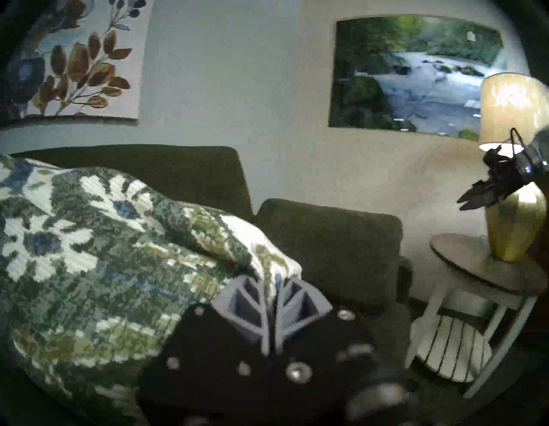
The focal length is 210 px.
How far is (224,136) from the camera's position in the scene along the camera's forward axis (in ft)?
3.793

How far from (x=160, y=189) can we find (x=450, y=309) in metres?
1.812

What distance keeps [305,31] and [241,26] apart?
681mm

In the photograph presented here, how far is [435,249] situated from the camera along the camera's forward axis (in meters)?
0.788

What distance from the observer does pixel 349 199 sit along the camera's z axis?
5.111 feet

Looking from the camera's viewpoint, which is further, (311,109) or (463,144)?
(311,109)

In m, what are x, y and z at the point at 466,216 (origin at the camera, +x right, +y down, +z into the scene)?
(1.217, 0.013, 1.141)

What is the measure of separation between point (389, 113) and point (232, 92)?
3.322 ft

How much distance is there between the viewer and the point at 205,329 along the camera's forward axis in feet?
0.229

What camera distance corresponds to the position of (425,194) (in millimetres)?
1265

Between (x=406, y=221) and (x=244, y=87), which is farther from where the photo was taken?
(x=406, y=221)

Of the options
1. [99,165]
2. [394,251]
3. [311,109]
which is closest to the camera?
[99,165]

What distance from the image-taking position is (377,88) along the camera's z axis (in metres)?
1.286

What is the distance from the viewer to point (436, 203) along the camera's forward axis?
1236mm

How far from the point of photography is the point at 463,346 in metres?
0.820

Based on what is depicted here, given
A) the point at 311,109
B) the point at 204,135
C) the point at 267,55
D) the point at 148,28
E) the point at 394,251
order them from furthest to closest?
the point at 311,109, the point at 267,55, the point at 204,135, the point at 148,28, the point at 394,251

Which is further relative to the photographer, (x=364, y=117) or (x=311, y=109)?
(x=311, y=109)

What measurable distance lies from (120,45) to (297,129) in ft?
4.290

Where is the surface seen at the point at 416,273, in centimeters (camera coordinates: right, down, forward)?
(101.9, 42.3, 138.5)

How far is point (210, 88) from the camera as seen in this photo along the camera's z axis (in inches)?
39.47

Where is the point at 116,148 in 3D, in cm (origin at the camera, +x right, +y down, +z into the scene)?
(-40.3, -16.9, 48.0)

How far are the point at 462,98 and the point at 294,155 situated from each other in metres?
1.221

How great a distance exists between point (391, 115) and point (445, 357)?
55.87 inches
